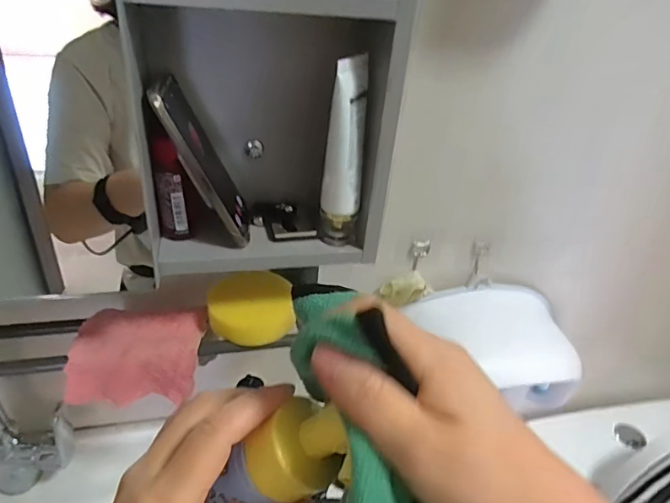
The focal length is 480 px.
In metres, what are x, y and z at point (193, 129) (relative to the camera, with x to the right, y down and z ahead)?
(-0.130, -0.112, 0.446)

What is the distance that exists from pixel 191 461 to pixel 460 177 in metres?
0.499

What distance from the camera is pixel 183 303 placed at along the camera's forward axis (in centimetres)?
71.0

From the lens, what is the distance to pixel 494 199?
645 millimetres

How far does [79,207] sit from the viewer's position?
75.7 cm

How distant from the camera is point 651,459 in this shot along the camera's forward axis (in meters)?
0.752

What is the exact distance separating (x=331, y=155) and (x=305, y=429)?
0.271 metres

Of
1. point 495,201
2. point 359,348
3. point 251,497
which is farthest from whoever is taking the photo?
point 495,201

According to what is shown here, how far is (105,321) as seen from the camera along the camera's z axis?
52.7 centimetres

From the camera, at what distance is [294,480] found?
0.740ft

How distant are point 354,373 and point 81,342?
1.340ft

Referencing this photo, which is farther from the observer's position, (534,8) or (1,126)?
(1,126)

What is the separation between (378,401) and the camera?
7.66 inches

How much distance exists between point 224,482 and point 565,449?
906mm

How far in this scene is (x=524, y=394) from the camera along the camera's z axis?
2.740 ft

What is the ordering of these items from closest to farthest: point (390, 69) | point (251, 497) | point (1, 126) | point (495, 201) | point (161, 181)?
point (251, 497) → point (390, 69) → point (161, 181) → point (495, 201) → point (1, 126)

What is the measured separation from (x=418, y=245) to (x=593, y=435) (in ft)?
2.026

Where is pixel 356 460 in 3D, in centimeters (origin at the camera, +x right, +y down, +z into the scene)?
(0.9, 8.3, 19.3)

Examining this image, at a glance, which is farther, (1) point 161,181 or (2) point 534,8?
(2) point 534,8

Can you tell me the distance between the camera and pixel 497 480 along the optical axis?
187mm

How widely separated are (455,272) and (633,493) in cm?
44.7

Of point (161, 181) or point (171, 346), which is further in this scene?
point (171, 346)

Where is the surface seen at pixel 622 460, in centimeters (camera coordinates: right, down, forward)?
(47.0, 34.2, 79.2)
